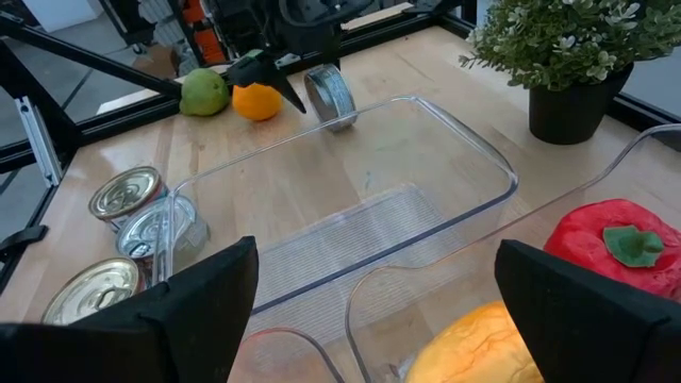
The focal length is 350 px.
> Would moving the gripper right in the camera's view bring it closer to the red pepper at pixel (632,254)?
Yes
> Compared with the spot now at the image centre, does the red pepper at pixel (632,254) slip out of the picture earlier or later when the camera turns right?
Later
